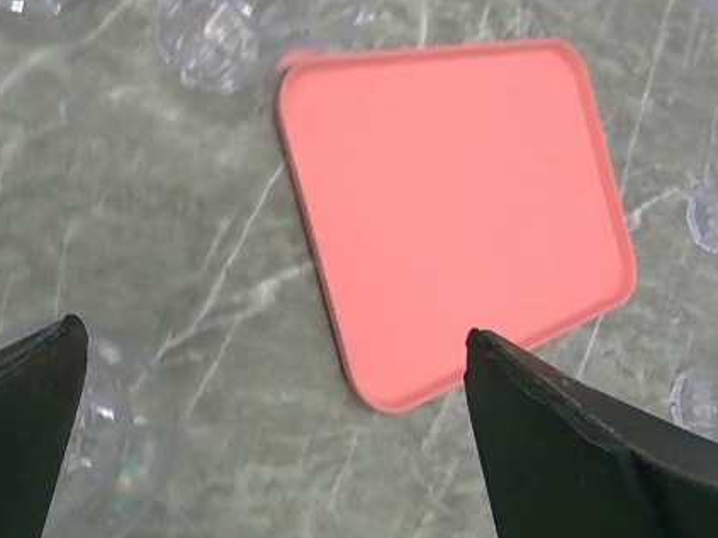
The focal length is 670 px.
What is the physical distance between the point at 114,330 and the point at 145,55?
0.15 meters

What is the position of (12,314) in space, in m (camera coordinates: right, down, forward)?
(-0.159, 0.021, 0.292)

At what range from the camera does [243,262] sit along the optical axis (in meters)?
0.37

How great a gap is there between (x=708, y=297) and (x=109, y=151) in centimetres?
57.7

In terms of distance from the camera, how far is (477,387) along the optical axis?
0.14 m

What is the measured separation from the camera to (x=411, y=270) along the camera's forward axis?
437 millimetres

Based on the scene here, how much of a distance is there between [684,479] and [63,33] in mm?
339

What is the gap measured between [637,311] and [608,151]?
0.458 ft

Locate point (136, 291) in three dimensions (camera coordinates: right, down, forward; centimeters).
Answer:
(-11.3, 1.1, 32.9)

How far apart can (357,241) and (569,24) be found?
31.2cm

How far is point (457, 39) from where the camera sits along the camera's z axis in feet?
1.62

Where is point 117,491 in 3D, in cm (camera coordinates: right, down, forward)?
(-11.7, 10.8, 31.2)

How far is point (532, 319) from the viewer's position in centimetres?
50.2

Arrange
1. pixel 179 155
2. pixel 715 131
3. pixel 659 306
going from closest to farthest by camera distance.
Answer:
1. pixel 179 155
2. pixel 659 306
3. pixel 715 131

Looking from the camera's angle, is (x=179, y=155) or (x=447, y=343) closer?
(x=179, y=155)

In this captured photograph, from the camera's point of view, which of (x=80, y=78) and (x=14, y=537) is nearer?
(x=14, y=537)

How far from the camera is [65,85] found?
31.7 cm

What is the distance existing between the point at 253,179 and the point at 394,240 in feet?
0.34

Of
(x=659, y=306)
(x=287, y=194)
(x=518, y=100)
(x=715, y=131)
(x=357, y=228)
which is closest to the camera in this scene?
(x=287, y=194)

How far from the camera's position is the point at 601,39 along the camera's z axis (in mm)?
608

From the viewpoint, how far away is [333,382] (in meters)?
0.40

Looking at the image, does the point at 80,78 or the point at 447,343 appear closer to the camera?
the point at 80,78

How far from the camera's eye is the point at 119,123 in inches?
13.08
